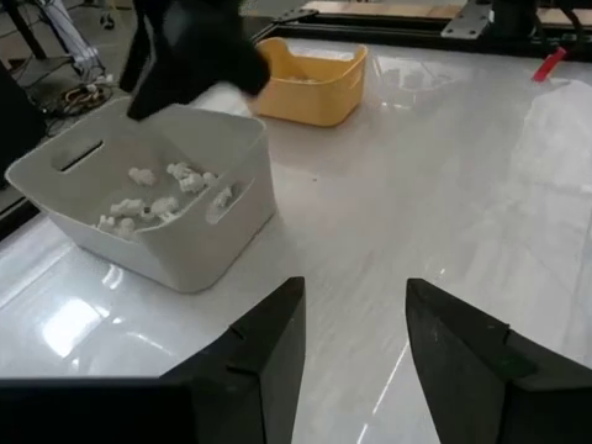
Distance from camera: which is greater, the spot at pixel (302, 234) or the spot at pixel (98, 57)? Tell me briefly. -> The spot at pixel (98, 57) is further away.
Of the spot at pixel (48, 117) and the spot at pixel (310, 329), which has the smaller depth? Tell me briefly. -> That's the spot at pixel (310, 329).
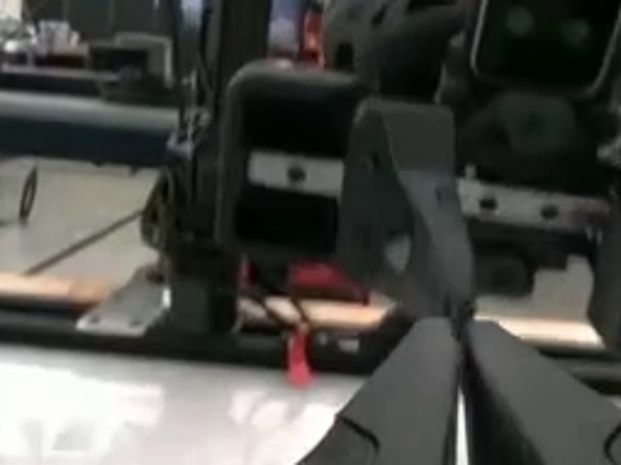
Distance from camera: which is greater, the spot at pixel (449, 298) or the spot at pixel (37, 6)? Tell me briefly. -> The spot at pixel (37, 6) is further away.
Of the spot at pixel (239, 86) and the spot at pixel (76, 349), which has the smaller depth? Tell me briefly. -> That's the spot at pixel (239, 86).
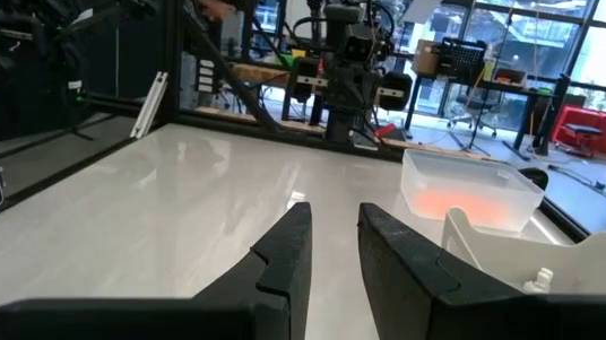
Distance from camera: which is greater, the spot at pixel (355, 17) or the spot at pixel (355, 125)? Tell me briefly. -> The spot at pixel (355, 125) is further away.
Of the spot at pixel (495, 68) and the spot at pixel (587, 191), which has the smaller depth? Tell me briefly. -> That's the spot at pixel (587, 191).
